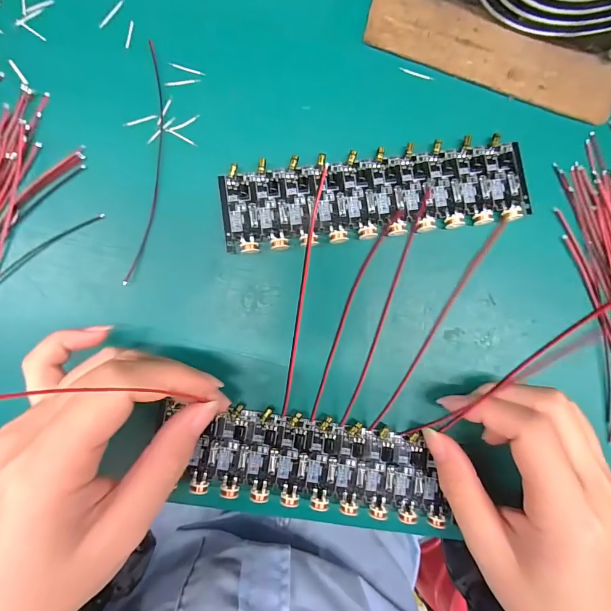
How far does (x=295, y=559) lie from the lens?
0.226 m

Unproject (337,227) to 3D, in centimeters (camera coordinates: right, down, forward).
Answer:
(1.7, -4.2, 18.9)

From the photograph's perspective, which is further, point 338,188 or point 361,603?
point 361,603

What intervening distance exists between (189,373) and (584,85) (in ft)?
0.843

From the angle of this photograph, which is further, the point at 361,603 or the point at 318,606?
the point at 361,603

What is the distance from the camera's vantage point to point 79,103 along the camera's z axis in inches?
7.43

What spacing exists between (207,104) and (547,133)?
0.619ft

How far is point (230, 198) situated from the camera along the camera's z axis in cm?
18.9

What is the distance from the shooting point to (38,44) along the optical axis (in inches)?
7.40

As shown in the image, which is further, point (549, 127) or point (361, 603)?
point (361, 603)

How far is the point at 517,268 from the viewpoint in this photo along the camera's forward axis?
0.654 ft

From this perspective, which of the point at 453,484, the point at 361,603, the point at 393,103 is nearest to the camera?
the point at 453,484

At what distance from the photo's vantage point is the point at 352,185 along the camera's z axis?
0.628ft

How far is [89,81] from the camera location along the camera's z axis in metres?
0.189

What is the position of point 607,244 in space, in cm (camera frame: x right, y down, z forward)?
(16.9, -3.4, 19.8)

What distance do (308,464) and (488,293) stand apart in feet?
0.446

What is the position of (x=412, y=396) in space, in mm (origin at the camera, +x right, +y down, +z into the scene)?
(60, 51, 196)

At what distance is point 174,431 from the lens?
144 millimetres

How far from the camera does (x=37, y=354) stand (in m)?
0.157

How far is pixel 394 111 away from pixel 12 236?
217mm

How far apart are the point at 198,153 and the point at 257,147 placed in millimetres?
32

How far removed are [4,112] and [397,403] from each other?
0.842ft

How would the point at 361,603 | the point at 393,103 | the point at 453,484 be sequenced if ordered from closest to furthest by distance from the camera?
1. the point at 453,484
2. the point at 393,103
3. the point at 361,603
